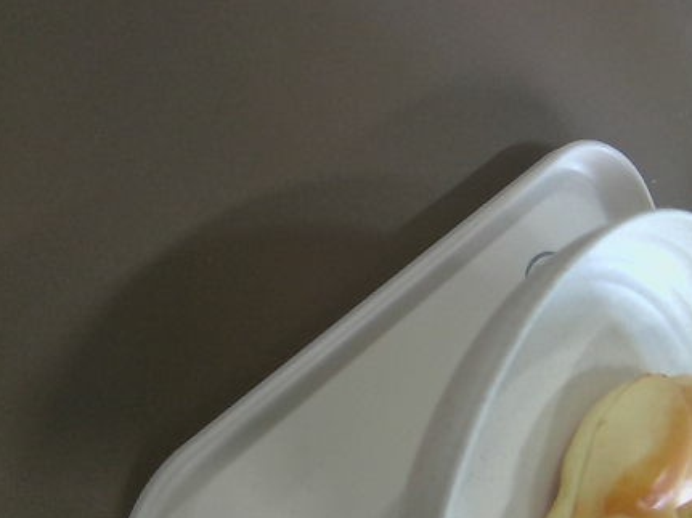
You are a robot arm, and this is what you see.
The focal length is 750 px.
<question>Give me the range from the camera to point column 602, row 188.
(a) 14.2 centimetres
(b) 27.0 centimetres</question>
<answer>b</answer>
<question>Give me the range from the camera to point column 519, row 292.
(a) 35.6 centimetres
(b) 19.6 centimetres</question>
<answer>b</answer>
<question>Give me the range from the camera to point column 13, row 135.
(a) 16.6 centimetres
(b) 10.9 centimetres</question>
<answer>a</answer>
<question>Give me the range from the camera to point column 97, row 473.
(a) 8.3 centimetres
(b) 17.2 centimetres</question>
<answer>b</answer>
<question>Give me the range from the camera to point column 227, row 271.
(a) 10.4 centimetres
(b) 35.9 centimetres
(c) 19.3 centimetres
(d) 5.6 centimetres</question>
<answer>c</answer>
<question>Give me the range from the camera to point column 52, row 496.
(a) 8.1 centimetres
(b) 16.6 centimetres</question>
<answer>b</answer>
